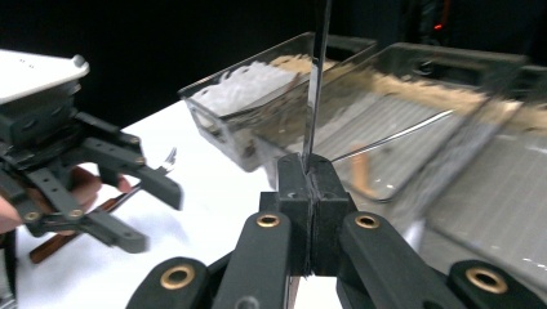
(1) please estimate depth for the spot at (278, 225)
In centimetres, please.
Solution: 7.0 centimetres
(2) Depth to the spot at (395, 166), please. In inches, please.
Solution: 12.2 inches
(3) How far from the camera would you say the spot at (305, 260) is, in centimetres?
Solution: 8.1 centimetres
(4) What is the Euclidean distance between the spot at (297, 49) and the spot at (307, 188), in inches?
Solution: 18.7 inches
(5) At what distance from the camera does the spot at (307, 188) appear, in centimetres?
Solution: 8.5 centimetres
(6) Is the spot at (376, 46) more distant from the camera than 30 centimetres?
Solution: Yes
